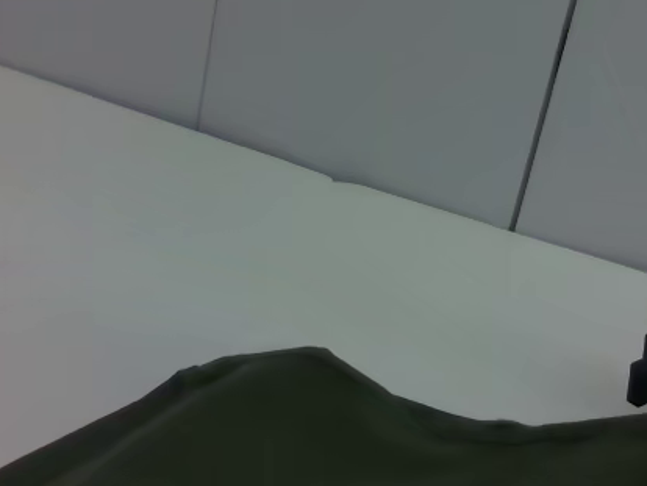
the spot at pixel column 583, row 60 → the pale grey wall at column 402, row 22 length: 175 mm.
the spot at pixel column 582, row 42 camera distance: 847 mm.
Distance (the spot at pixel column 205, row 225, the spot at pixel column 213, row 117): 330 mm.
